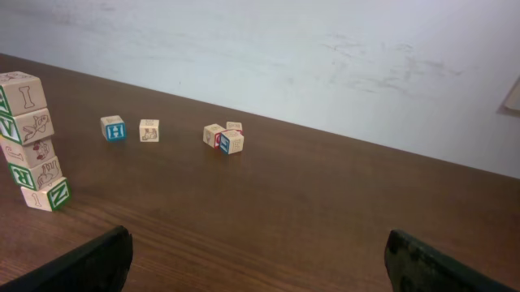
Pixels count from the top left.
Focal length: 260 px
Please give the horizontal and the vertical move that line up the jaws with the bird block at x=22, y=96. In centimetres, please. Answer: 21.5 cm left, 1.3 cm up
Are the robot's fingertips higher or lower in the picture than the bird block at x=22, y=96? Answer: lower
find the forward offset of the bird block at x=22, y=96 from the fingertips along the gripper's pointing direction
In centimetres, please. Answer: 16.1 cm
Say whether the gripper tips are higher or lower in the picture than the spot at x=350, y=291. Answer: higher
